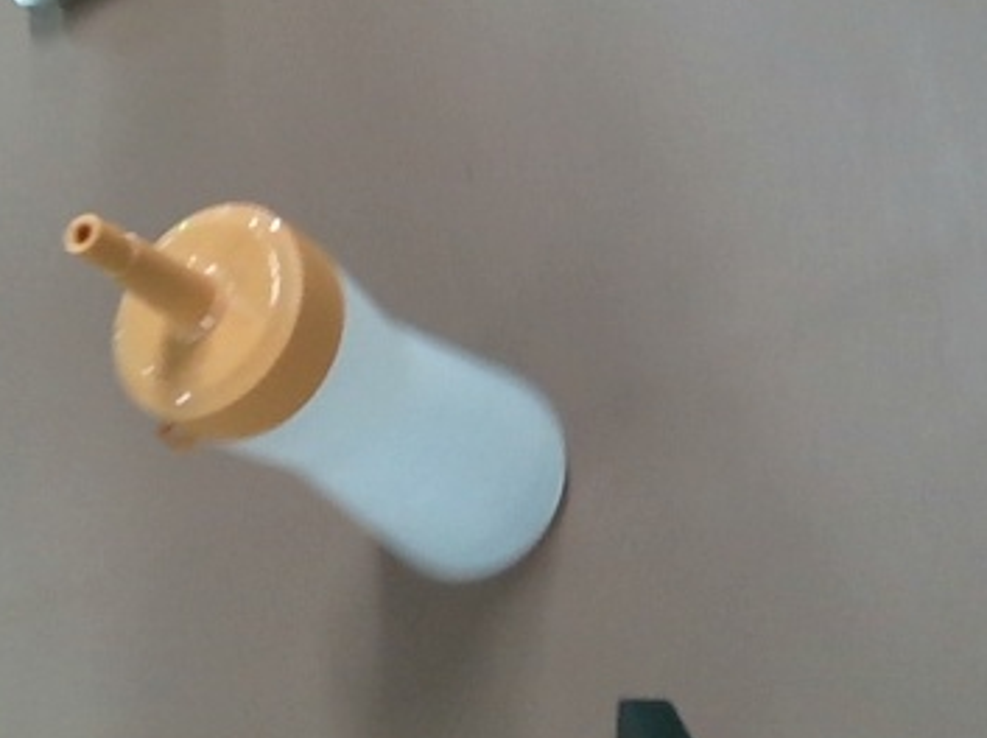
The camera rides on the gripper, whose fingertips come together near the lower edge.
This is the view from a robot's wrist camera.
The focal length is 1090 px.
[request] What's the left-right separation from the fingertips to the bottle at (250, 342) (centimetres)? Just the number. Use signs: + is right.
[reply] -1.6
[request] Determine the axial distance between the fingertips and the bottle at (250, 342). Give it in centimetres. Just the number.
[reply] 7.2
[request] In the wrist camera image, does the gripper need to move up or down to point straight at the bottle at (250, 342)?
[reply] up
